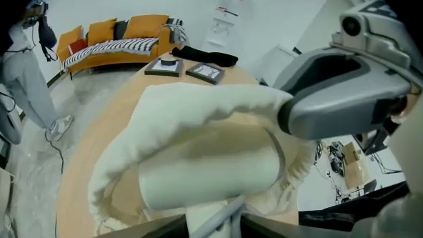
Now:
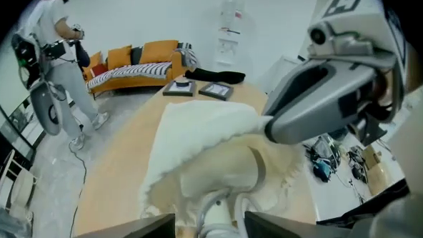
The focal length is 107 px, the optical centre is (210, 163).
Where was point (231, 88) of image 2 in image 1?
[222, 71]
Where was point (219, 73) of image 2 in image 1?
[210, 54]
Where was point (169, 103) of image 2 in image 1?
[151, 84]
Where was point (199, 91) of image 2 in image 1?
[186, 72]
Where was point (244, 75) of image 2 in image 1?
[236, 59]
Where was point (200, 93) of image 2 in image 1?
[187, 74]
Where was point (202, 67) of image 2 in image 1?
[192, 46]
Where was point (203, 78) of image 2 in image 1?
[192, 58]
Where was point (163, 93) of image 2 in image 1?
[146, 72]
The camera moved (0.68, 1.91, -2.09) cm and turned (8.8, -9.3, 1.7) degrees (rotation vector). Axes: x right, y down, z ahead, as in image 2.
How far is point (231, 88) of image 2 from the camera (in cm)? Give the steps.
In image 1: (222, 71)
Lens distortion: too large to triangulate
Depth by eye ≈ 42.7 cm
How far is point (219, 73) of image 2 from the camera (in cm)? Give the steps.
In image 1: (210, 54)
Lens distortion: too large to triangulate
Depth by eye ≈ 50.0 cm
